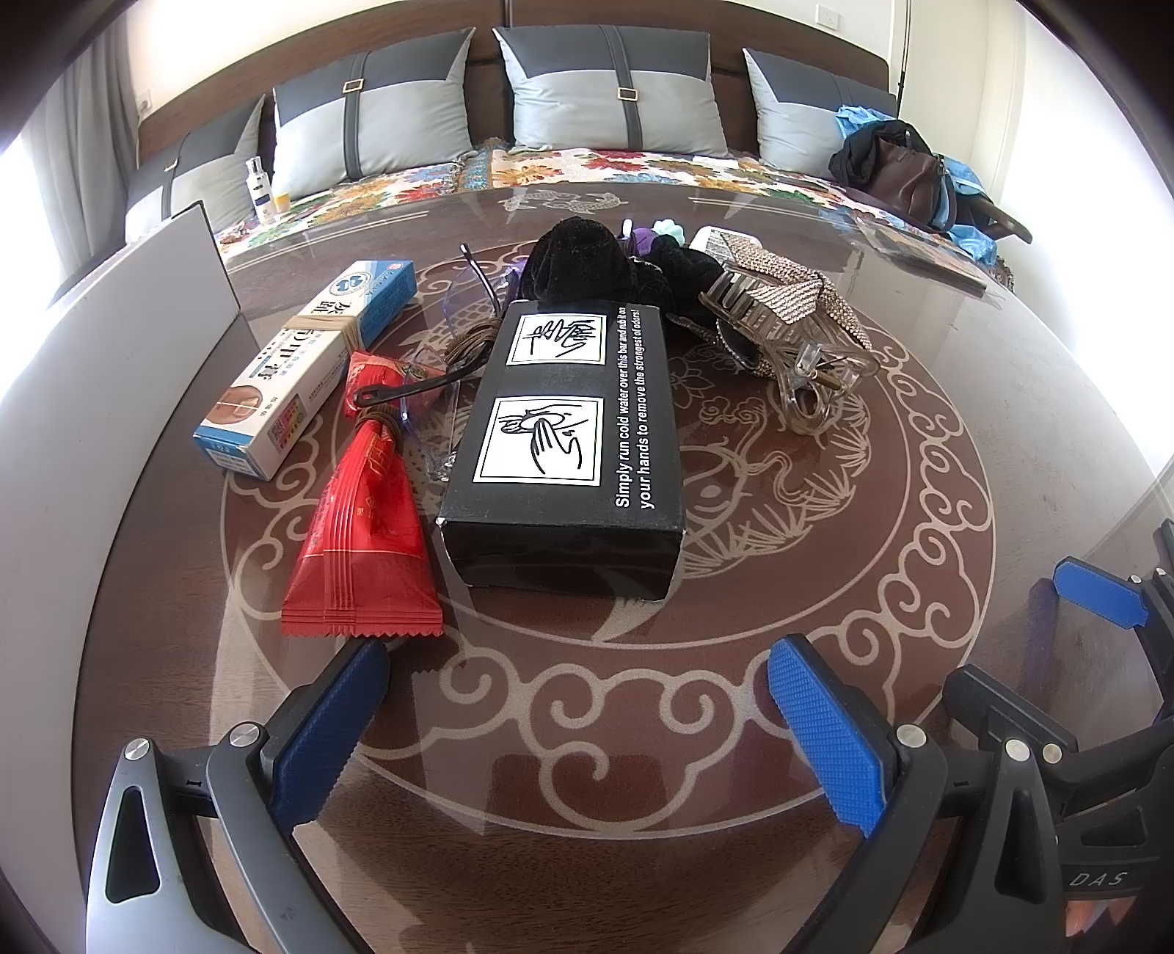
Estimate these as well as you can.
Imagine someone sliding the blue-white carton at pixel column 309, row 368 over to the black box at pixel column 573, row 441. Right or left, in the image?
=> Right
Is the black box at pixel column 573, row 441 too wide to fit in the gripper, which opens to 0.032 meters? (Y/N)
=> Y
